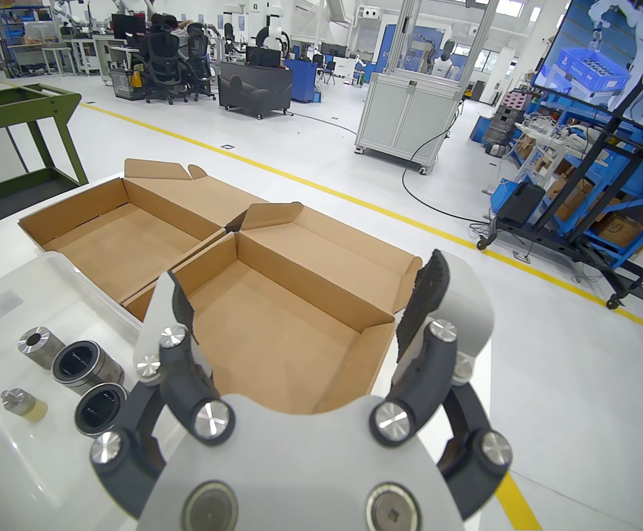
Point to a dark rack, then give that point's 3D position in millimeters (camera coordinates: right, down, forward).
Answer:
(561, 237), at (1955, -148, 1781)

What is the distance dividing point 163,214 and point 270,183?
1.582 metres

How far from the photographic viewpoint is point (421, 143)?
2.620 meters

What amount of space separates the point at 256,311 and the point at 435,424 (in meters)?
0.322

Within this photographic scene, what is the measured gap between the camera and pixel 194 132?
2697 mm

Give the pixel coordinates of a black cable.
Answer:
[443, 212]

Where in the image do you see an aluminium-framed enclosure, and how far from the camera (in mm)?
[408,116], 2543 mm

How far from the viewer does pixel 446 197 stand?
93.69 inches

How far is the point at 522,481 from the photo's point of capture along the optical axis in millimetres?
764

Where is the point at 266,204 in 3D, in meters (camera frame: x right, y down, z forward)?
(-0.106, -0.109, 0.512)

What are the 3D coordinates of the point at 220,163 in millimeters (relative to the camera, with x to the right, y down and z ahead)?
(-868, -838, 2175)

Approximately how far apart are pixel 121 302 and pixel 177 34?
16.285ft

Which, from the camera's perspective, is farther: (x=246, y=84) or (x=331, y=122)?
(x=331, y=122)

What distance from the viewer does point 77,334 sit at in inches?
13.44

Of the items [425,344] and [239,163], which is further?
[239,163]

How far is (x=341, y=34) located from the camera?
20.358 ft

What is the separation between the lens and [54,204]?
0.443 m

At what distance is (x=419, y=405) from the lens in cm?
6.4

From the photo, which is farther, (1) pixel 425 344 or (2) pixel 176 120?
(2) pixel 176 120

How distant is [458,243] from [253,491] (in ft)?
6.865
